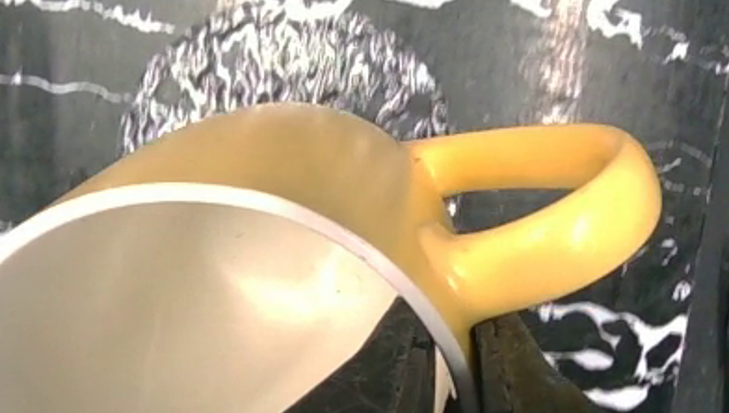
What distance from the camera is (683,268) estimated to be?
292mm

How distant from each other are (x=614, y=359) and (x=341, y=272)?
0.513ft

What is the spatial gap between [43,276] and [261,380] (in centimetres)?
6.0

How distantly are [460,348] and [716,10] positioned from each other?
0.214 metres

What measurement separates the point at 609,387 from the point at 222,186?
0.761 ft

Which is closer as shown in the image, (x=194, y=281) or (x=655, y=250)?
(x=194, y=281)

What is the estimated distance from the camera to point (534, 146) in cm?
14.3

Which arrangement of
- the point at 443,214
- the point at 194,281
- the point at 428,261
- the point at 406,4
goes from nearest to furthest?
the point at 428,261 → the point at 443,214 → the point at 194,281 → the point at 406,4

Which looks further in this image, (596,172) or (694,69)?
(694,69)

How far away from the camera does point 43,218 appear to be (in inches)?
4.59

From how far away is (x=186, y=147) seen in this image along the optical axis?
13.1cm

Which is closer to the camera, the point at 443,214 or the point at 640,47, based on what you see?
the point at 443,214

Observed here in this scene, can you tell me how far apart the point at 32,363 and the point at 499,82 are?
0.613ft

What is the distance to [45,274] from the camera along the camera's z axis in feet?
0.451

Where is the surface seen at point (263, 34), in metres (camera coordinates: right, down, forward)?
(-0.033, -0.058, 0.279)

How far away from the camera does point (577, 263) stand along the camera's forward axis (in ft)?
0.380

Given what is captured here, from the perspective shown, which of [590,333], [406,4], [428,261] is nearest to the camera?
[428,261]

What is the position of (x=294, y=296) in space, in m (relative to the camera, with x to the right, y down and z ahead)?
(-0.016, 0.021, 0.191)

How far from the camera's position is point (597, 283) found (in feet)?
0.960

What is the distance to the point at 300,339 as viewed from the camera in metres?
0.188

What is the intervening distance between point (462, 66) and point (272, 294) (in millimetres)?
126

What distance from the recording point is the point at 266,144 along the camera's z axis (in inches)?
5.12

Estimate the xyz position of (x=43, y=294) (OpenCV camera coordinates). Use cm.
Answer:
(-5.2, 1.5, 14.0)
